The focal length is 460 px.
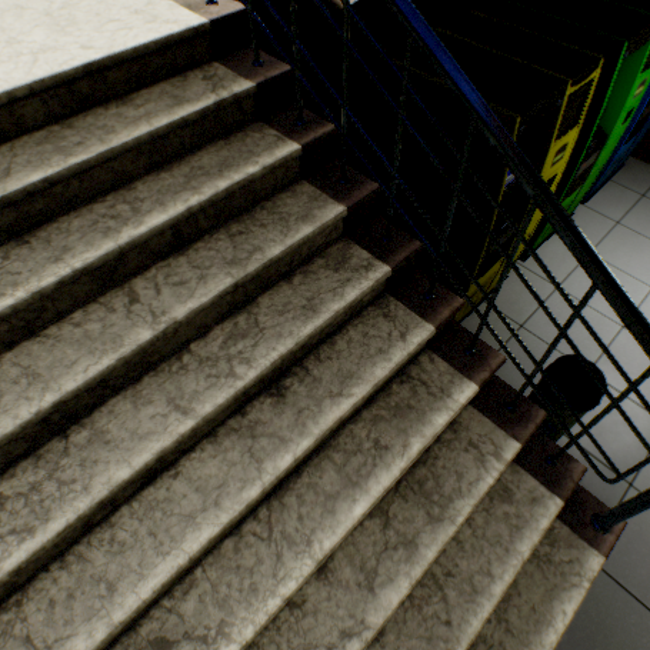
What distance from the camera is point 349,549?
1892mm

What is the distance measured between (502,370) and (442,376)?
3.29 feet

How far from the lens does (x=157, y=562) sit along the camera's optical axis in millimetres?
1568

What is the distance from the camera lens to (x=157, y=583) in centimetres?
153

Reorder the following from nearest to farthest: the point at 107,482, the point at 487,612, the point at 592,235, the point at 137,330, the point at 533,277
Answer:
the point at 107,482, the point at 137,330, the point at 487,612, the point at 533,277, the point at 592,235

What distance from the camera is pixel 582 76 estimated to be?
6.59ft

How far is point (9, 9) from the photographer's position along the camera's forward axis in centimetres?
207

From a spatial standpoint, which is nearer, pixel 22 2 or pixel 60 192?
pixel 60 192

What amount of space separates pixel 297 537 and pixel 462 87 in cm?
167

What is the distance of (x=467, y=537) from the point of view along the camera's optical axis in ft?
6.77

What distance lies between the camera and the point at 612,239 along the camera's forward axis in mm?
3590

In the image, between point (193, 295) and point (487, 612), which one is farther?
point (487, 612)

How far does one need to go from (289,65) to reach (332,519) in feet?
6.17

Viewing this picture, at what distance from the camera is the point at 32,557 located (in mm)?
1439

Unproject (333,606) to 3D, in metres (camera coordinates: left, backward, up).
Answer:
(-0.04, -1.78, -1.06)

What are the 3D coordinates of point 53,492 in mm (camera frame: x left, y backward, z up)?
(871, -1533, -535)

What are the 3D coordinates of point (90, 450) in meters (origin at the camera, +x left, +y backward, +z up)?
(0.79, -1.61, -0.42)

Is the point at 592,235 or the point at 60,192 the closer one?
the point at 60,192

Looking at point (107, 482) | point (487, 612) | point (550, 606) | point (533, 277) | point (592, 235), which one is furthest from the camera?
point (592, 235)

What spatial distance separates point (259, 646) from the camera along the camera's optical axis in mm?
1722

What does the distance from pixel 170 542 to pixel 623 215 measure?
4094 mm

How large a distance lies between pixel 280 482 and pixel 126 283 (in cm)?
99

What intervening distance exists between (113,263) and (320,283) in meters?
0.82
